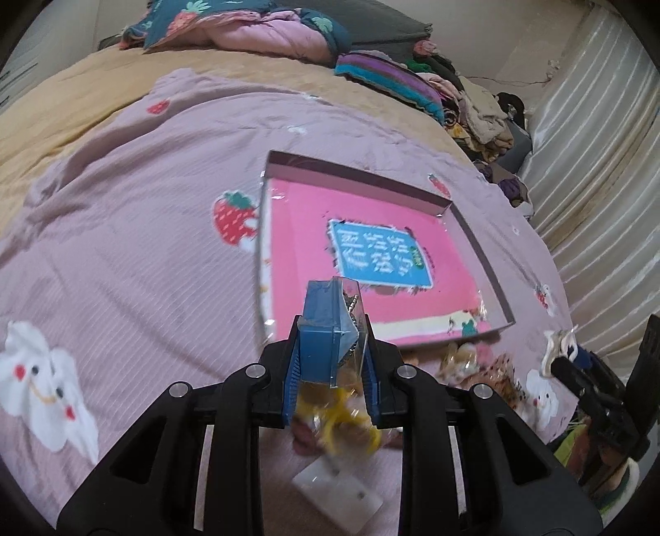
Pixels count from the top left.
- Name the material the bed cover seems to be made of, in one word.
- Fabric
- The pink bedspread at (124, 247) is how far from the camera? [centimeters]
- 17.0 cm
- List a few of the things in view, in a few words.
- Bed, open box, pile of clothes, curtain, gripper
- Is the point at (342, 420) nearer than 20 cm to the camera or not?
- yes
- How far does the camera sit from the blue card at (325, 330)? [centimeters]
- 9.2 cm
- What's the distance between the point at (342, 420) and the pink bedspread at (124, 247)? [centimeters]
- 22.3 cm
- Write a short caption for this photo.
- A black gripper holds a small blue box above a bed with a strawberry-print cover.
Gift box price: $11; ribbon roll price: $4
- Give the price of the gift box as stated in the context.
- $11
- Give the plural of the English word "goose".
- Geese
